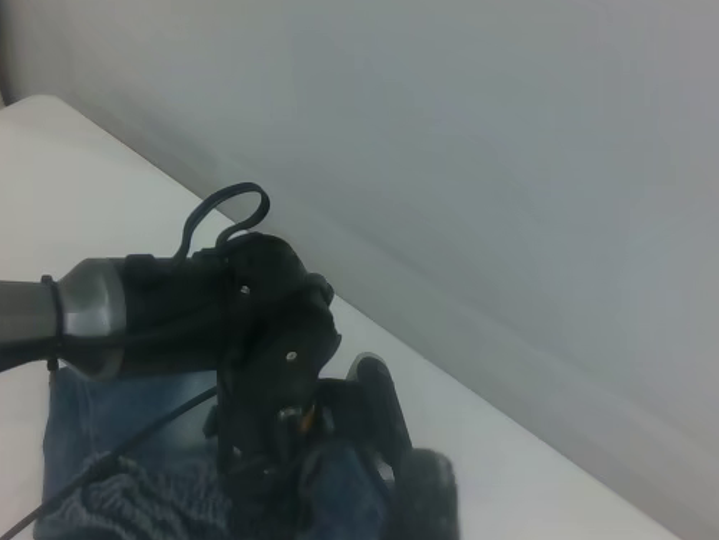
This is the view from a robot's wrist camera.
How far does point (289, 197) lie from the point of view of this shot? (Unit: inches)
37.6 in
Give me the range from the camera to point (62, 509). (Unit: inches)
27.1 in
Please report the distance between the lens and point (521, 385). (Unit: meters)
0.886 m
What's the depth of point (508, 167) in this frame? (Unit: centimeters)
73.3 cm
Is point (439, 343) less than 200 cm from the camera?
yes
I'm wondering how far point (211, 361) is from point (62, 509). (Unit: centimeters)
28.2 cm
